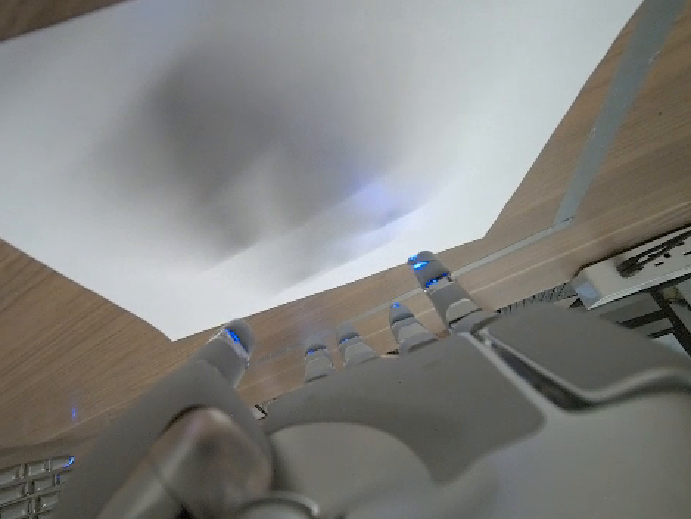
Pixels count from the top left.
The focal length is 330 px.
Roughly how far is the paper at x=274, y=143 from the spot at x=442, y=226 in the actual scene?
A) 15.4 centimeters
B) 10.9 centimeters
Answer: A
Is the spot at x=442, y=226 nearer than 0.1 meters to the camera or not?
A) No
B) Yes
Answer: A
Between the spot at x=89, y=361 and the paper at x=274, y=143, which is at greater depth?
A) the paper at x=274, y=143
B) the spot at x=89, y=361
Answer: B
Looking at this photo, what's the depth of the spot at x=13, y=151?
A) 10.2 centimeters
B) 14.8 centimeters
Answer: A
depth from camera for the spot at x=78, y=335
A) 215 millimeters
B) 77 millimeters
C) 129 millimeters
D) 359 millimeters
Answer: A
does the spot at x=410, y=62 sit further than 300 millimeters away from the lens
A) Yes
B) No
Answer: B
